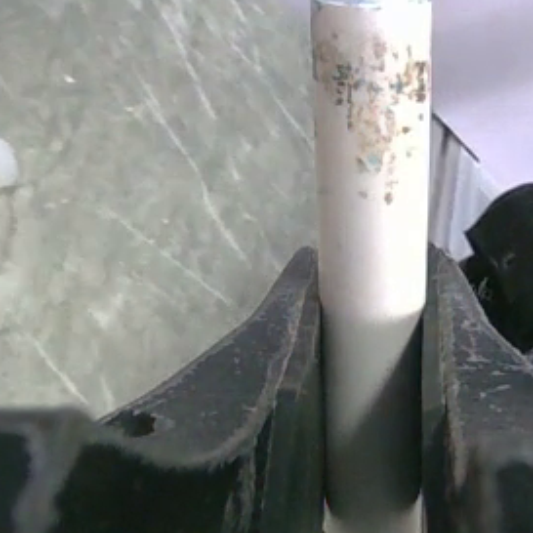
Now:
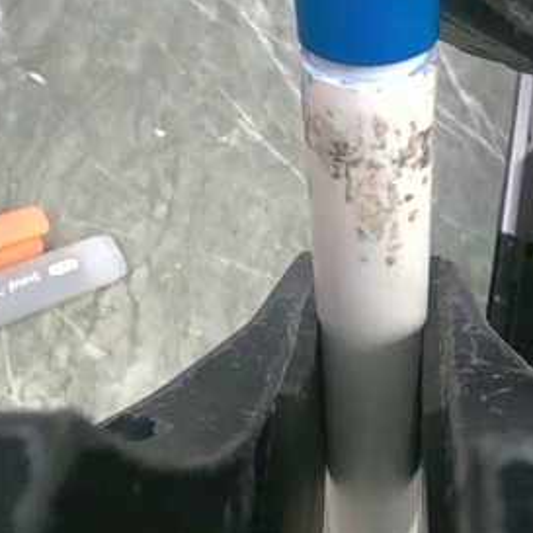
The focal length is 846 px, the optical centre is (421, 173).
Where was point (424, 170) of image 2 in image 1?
moved
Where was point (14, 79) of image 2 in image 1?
out of view
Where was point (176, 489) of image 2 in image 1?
on the gripper
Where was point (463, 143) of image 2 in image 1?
hidden
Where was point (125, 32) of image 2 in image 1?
out of view
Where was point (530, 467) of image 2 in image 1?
on the gripper
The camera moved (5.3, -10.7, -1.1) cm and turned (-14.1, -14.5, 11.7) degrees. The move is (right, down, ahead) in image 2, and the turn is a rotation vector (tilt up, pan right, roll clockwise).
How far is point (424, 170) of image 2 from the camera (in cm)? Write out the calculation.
In image 1: it moved, so can't triangulate
Depth by eye ≈ 9.5 cm
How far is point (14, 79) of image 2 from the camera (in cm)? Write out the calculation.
In image 1: out of view, so can't triangulate
Depth by eye ≈ 42.5 cm
